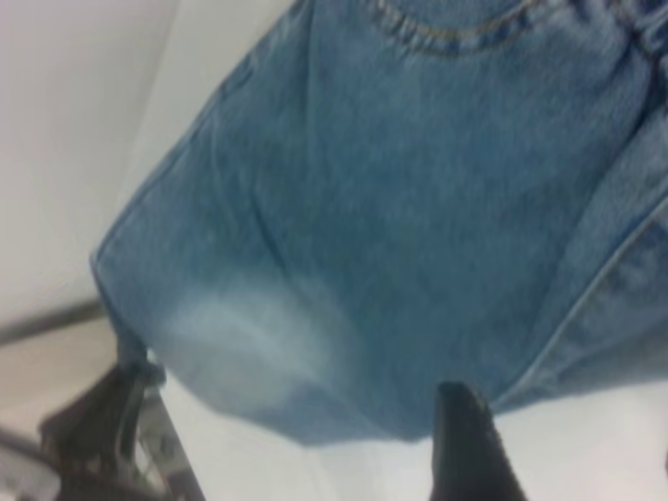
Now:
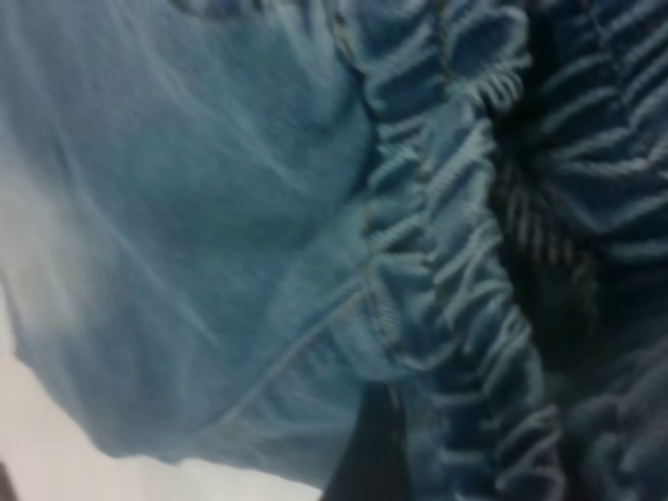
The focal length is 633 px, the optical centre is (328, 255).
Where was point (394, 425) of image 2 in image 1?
on the gripper
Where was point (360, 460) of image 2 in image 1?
on the gripper
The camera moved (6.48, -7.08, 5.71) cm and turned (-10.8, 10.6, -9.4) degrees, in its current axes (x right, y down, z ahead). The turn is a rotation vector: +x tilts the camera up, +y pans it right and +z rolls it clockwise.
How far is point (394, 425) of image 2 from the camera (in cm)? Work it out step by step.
Same point in image 1: it moves with the camera, so can't triangulate
Depth ≈ 10.5 cm
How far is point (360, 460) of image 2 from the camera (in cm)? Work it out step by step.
Same point in image 1: it moves with the camera, so can't triangulate
Depth ≈ 9.6 cm
